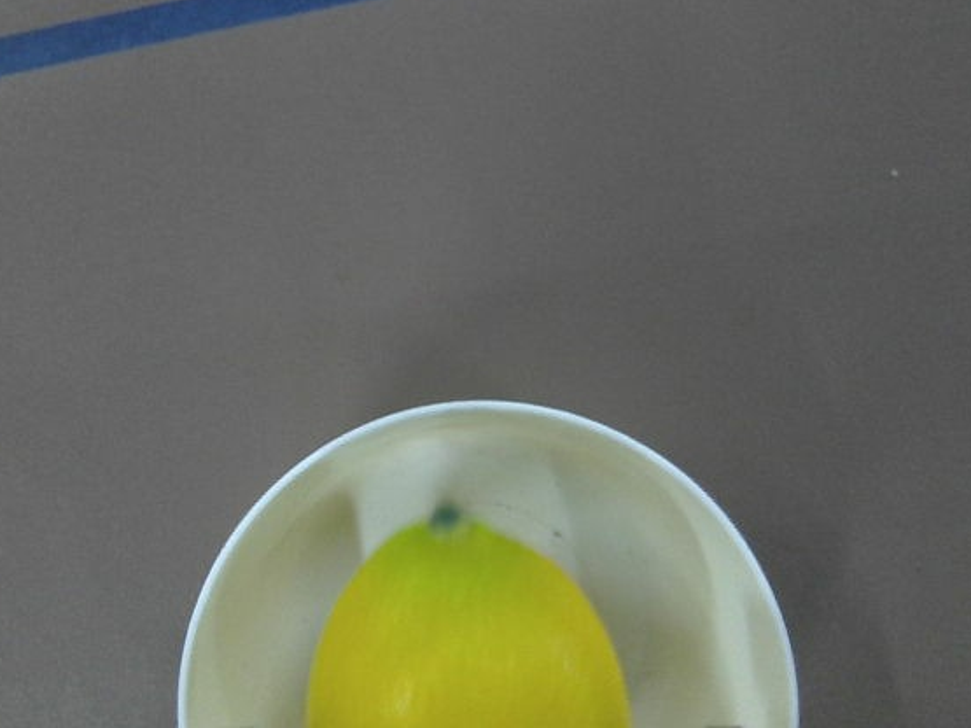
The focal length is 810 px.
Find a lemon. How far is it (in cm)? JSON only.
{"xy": [468, 634], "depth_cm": 15.7}
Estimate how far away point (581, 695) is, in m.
0.159
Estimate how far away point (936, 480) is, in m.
0.199
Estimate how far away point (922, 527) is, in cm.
19.9
